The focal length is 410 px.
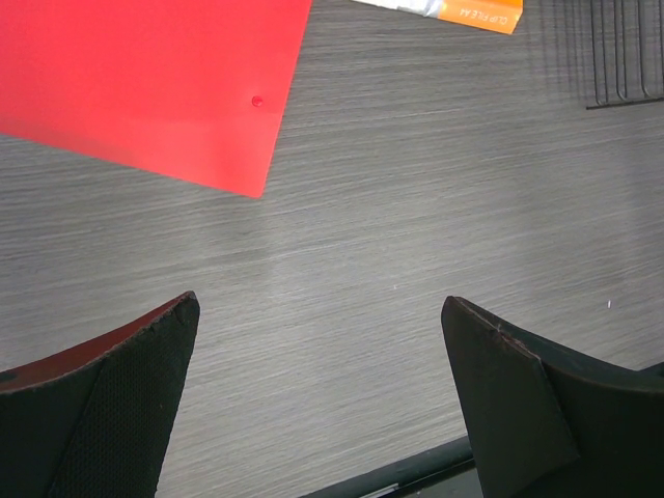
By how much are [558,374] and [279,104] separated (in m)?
0.295

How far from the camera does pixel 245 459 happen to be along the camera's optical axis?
352mm

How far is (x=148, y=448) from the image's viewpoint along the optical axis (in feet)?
0.351

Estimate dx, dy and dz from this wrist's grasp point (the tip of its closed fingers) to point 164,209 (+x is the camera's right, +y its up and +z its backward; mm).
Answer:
(-128, 51, -167)

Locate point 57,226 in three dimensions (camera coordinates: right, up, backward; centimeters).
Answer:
(-20.1, 1.8, -29.4)

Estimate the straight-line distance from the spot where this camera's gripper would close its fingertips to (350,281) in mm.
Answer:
222

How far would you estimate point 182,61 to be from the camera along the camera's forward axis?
30.0 cm

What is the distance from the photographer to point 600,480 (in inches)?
2.75

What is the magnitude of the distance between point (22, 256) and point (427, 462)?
1.323ft

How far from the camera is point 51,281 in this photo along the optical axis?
11.62 inches

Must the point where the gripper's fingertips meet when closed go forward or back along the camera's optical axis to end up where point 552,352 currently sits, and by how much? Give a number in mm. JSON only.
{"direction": "back", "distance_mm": 57}

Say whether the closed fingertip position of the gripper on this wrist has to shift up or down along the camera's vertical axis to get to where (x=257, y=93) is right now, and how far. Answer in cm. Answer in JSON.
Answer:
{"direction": "up", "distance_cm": 14.1}

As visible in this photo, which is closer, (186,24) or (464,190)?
(186,24)

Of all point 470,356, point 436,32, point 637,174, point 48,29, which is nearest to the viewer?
point 470,356

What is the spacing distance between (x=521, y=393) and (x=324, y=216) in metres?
0.278

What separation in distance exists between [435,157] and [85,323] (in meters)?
0.329

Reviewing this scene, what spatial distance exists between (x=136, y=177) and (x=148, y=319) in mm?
228

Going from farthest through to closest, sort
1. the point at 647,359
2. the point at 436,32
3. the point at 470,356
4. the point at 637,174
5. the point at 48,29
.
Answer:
the point at 647,359, the point at 637,174, the point at 436,32, the point at 48,29, the point at 470,356

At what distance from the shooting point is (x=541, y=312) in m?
0.444

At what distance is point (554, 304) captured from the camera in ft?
1.474

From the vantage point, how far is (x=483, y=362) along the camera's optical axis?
0.112 meters

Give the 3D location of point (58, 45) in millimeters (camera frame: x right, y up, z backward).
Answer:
(-191, 143, -280)

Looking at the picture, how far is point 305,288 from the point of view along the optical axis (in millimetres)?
357

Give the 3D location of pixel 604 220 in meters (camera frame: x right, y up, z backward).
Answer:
(0.312, 0.035, -0.464)

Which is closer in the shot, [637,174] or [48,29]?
[48,29]

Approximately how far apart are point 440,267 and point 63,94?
0.341 metres
